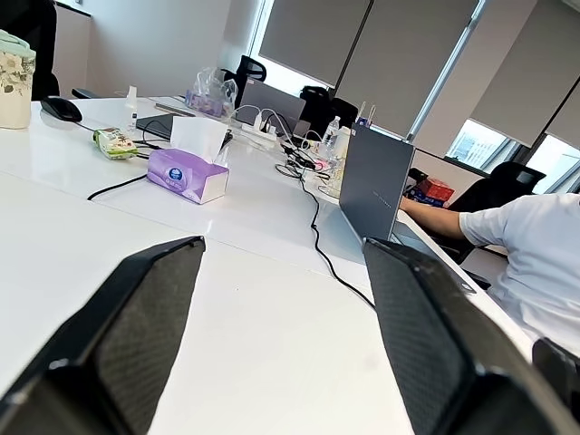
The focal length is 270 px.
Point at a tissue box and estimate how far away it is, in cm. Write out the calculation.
Location: (176, 169)
Edges: (179, 194), (195, 156)
Size in the image = sqrt((195 - 179)^2 + (194 - 156)^2) = 41 px
True size: about 8.0 cm
Distance = focal length * true size / size in the image = 270 * 8.0 / 41 = 52.7 cm
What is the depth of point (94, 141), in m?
0.600
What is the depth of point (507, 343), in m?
0.052
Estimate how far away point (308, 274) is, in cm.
45.4
